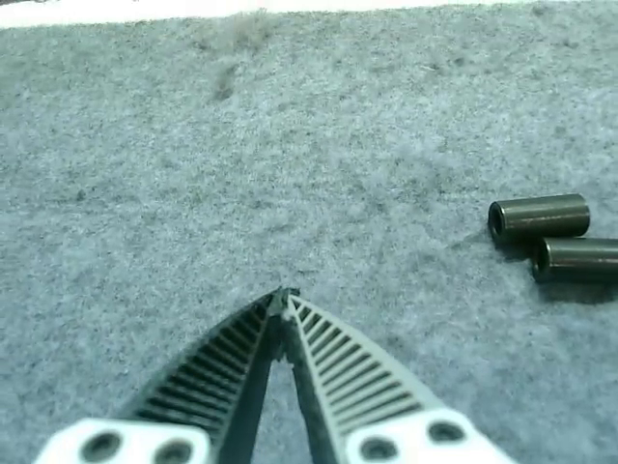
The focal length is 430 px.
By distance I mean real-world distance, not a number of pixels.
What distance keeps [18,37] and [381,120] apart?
264mm

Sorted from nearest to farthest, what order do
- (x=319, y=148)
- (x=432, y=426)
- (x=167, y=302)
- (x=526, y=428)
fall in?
(x=432, y=426) < (x=526, y=428) < (x=167, y=302) < (x=319, y=148)

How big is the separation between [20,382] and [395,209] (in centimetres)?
17.9

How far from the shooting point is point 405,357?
171 mm

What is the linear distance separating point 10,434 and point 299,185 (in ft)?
0.528

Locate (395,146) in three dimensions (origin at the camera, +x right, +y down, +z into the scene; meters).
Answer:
(0.043, -0.043, 0.220)

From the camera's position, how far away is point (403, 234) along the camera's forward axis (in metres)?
0.196

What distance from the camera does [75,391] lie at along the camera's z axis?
179mm

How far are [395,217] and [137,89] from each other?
174 mm

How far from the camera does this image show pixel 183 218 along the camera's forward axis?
8.42 inches

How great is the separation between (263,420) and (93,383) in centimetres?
7.3

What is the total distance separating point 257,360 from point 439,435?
0.143 feet

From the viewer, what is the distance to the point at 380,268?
0.622 ft

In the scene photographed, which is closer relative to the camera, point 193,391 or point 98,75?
point 193,391

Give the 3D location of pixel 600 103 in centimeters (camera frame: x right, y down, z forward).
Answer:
(14.6, -6.4, 21.9)

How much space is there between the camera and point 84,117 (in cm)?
25.6

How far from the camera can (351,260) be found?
0.633 ft

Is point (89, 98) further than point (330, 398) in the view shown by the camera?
Yes

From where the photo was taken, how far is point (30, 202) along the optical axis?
0.230 m

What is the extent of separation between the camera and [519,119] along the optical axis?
0.220m

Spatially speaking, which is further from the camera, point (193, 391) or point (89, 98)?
point (89, 98)

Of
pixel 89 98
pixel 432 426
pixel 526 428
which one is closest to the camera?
pixel 432 426

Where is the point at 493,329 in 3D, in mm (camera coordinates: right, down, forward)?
(73, 39, 172)
